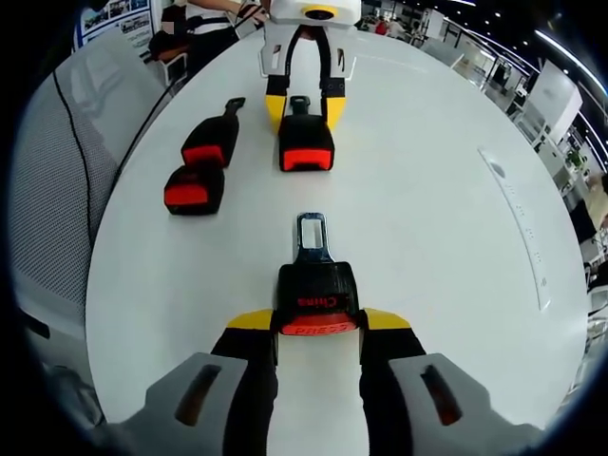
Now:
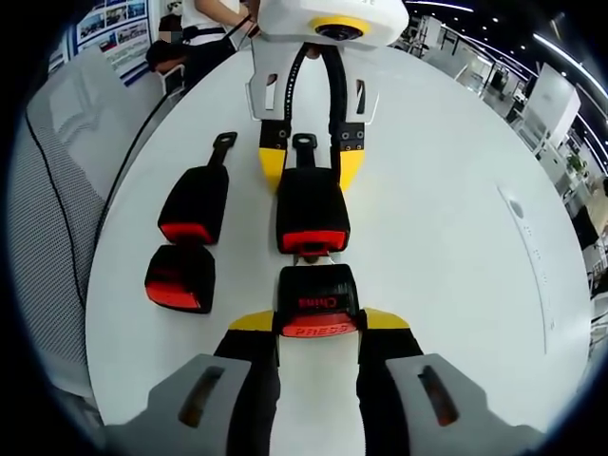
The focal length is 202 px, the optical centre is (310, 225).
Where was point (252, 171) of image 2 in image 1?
[257, 122]
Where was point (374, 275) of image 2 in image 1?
[355, 190]
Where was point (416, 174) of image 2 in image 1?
[395, 128]
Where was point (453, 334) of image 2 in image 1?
[434, 252]
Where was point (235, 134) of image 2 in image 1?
[243, 99]
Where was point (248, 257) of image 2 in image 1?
[251, 175]
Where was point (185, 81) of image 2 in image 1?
[189, 69]
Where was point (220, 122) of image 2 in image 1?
[231, 91]
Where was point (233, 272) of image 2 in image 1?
[238, 185]
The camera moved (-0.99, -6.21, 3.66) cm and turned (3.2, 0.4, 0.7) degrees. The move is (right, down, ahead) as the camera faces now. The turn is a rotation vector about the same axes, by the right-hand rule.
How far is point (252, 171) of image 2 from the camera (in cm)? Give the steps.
Match in image 1: (257, 122)
Lens distortion: too large to triangulate
Estimated depth ≈ 19.7 cm
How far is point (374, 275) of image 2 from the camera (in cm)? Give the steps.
Match in image 1: (355, 190)
Lens distortion: small
Without the rotation = (355, 190) rotated by (-3.2, -0.4, -0.7) degrees = (353, 201)
Shift in y = 201 − 275 = -74 px
Pixels from centre = 201 − 225 = -24 px
Depth = (focal length × move down − pixels from centre × move ahead) / shift = (202 × (-6.21) − (-24) × 3.66) / (-74) = (-1254.42 − (-87.84)) / (-74) = -1166.58 / (-74) = 15.8 cm
